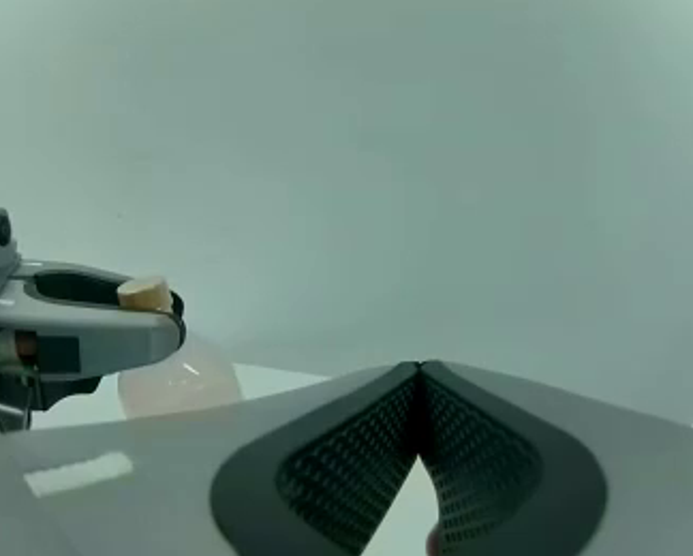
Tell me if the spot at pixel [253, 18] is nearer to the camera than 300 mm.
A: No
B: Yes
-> A: No
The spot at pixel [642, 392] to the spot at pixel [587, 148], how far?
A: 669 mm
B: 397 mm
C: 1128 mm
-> A: 669 mm
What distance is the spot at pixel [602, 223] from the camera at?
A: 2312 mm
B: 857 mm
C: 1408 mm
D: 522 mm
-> D: 522 mm
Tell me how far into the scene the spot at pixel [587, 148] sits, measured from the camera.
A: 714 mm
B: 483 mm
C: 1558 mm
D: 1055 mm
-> B: 483 mm
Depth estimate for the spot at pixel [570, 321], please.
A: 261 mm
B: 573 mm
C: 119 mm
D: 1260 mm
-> B: 573 mm
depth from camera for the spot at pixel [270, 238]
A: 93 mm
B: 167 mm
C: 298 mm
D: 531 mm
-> D: 531 mm
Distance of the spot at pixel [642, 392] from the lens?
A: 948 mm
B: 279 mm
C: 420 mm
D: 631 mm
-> D: 631 mm
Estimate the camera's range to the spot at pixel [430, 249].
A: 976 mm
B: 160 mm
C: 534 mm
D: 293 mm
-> C: 534 mm
